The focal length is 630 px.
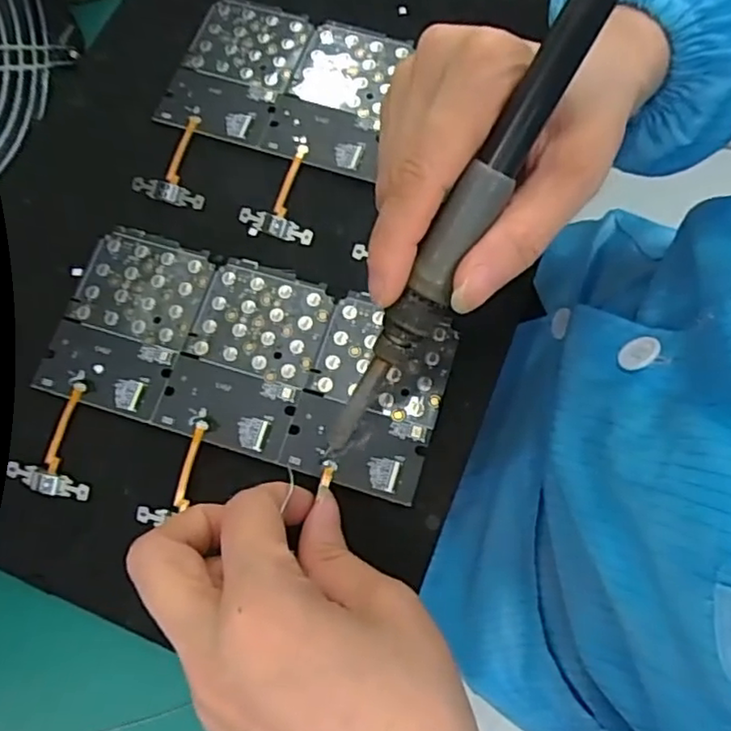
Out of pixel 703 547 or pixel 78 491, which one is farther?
pixel 78 491

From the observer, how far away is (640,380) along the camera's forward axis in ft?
0.963

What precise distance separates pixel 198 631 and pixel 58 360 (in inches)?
5.60

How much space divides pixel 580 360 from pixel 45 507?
10.13 inches

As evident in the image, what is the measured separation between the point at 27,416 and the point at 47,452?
18 millimetres

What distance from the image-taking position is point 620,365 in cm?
30.7

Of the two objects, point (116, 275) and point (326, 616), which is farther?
point (116, 275)

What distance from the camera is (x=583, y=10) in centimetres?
17.7

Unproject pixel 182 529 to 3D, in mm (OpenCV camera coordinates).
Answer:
(-61, 54, 210)

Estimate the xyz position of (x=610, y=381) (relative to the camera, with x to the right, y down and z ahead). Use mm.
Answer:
(117, 8, 303)

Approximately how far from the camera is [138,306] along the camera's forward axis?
0.276 meters

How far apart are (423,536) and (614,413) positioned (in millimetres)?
105

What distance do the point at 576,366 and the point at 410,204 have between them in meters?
0.169

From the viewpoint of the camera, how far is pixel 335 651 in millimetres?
172

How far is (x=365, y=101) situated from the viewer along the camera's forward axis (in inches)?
11.88

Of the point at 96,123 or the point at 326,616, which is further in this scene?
the point at 96,123

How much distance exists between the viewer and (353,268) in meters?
0.281

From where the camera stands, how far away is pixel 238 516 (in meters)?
0.199

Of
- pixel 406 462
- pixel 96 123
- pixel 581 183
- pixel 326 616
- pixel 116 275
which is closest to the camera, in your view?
pixel 326 616

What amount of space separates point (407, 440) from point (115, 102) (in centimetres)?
22.3

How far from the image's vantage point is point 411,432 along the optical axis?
0.256m

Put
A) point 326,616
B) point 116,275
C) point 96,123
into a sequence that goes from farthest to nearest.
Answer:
point 96,123
point 116,275
point 326,616

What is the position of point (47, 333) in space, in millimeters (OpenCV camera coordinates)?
(-137, -14, 273)
